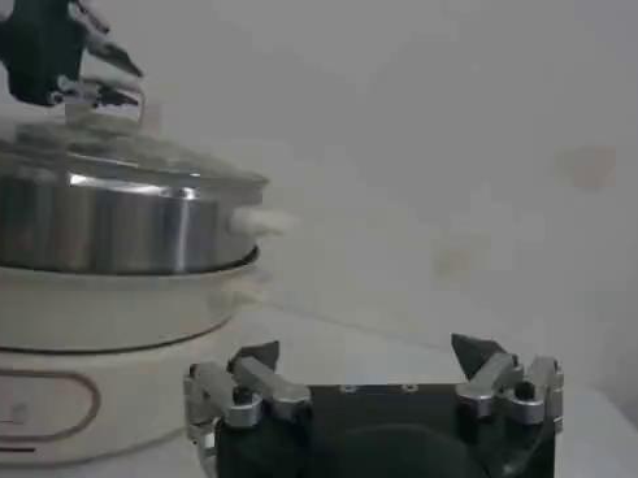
**Question:** How far off is the cover at (99, 150) from whoever took this picture?
**Answer:** 30.0 centimetres

**Question:** How far off is the spot at pixel (581, 248) from whoever took this picture?
**Answer:** 59.4 centimetres

**Question:** How far off is the steamer at (73, 214) from whoever took this picture?
**Answer:** 27.1 centimetres

**Question:** How far off is the spot at pixel (400, 72) from whoever took this picture?
**Answer:** 62.1 centimetres

**Question:** How far off is the spot at pixel (499, 263) from whoever took this picture?
**Answer:** 62.3 centimetres

**Question:** How far off is the spot at pixel (181, 431) from whoever took this picture?
**Answer:** 37.0 centimetres

**Question:** In three-dimensional space, how far apart are the cover at (99, 150) and the steamer at (73, 214)?
**Answer:** 5.4 centimetres

